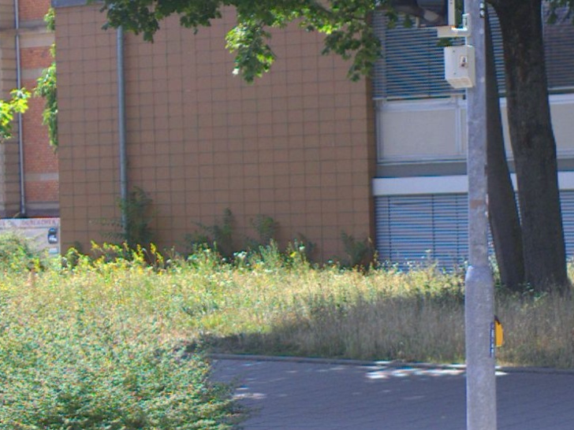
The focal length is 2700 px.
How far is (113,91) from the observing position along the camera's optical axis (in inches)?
1772

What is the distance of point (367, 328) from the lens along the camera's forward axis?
2697 cm

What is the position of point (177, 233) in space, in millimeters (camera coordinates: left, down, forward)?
(1780, 296, 44194)

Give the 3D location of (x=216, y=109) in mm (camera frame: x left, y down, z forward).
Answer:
(1143, -1683, 43679)

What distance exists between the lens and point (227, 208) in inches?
1720

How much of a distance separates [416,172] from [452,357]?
17.3m

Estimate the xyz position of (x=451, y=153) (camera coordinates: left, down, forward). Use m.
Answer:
(-2.49, -0.93, 41.30)

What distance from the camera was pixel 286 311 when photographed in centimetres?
2943

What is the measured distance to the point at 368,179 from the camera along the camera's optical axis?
41918 mm

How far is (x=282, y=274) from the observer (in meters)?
36.1

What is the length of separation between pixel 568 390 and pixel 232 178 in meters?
22.4

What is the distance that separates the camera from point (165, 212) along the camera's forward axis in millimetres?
44337

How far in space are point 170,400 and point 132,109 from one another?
1064 inches

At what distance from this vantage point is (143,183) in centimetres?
4476

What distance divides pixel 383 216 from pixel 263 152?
250cm

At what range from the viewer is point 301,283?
34.9 metres
